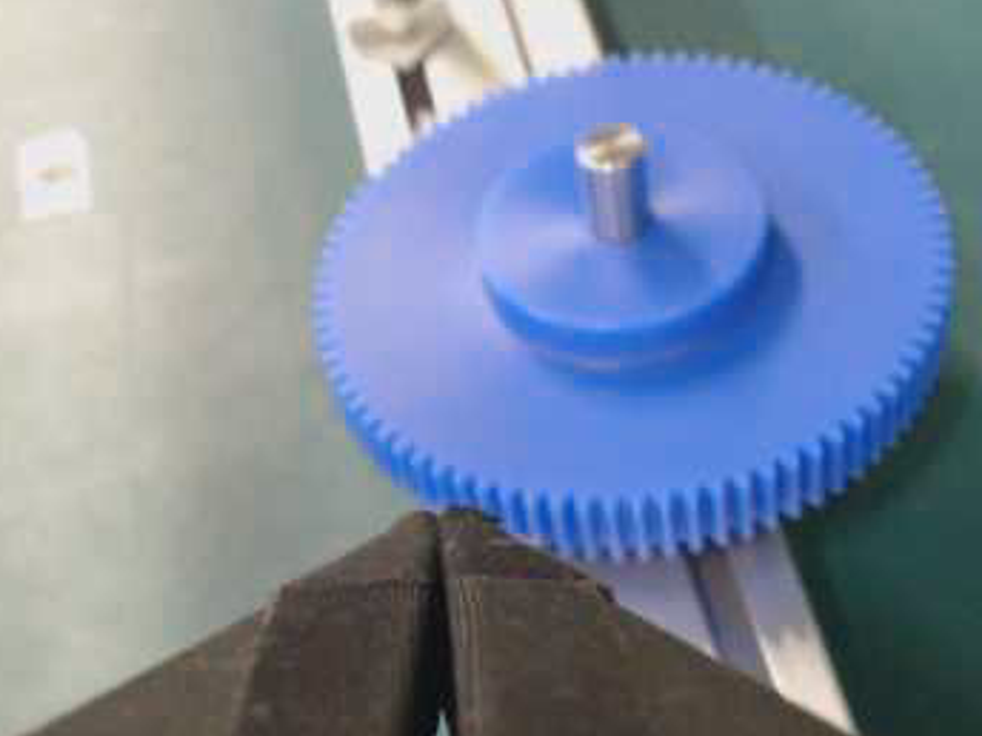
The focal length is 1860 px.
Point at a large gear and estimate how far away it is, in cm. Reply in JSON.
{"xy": [675, 389], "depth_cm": 33.2}
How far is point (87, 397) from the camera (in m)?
0.428
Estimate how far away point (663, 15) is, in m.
0.475
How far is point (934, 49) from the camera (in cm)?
45.2
